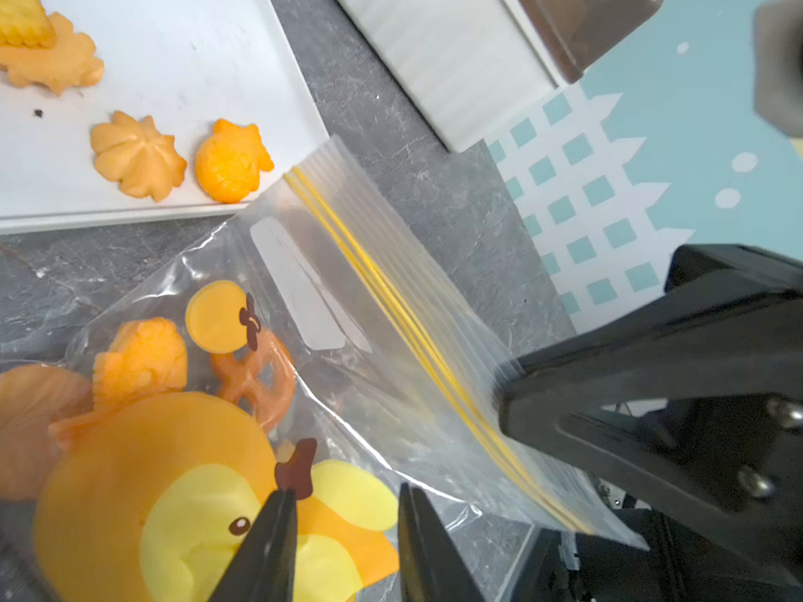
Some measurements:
Viewed in portrait after a clockwise quarter-turn, does the flower-shaped cookie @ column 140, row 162 lie toward the top or bottom?
=> top
Would turning the camera left swing it away from or toward the flower-shaped cookie?
=> toward
